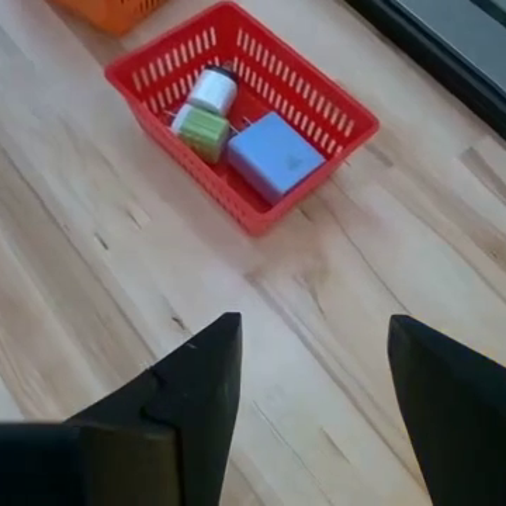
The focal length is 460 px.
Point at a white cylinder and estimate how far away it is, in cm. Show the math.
Pixel: (211, 97)
Edges: (197, 82), (234, 100)
Apparent span = √((234 - 197)² + (100 - 82)²) = 41 px
True span ≈ 2.9 cm
Distance = focal length · true span / apparent span = 460 · 2.9 / 41 = 32.5 cm
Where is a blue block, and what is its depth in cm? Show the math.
Pixel: (270, 155)
Edges: (247, 181), (296, 132)
Apparent span = √((296 - 247)² + (181 - 132)²) = 69 px
True span ≈ 4.9 cm
Distance = focal length · true span / apparent span = 460 · 4.9 / 69 = 32.7 cm
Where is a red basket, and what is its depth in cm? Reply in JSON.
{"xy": [221, 37], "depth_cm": 34.5}
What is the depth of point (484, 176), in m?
0.363
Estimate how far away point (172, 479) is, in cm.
5.8
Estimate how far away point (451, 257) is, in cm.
33.1
